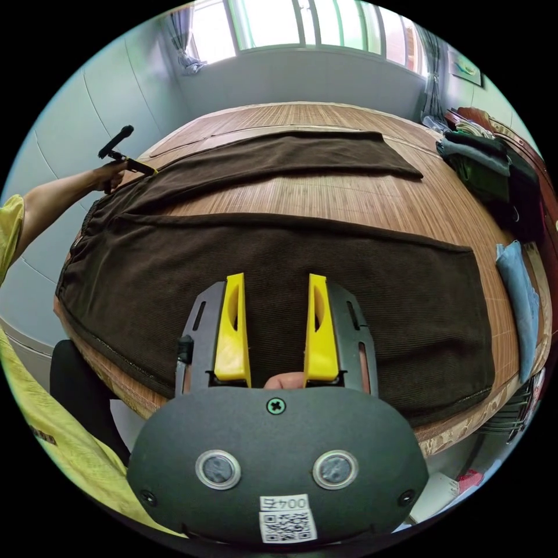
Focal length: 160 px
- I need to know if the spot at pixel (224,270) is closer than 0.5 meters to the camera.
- Yes.
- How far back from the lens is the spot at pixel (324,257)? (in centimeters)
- About 21.1 centimeters from the camera.
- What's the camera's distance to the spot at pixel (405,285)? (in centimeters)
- Roughly 18.3 centimeters from the viewpoint.
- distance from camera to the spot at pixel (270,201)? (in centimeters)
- I'd estimate 27.6 centimeters.
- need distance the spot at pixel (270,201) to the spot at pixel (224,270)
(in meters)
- Best guess: 0.157 meters.
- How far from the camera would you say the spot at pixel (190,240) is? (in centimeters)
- The spot at pixel (190,240) sits about 24.3 centimeters away.
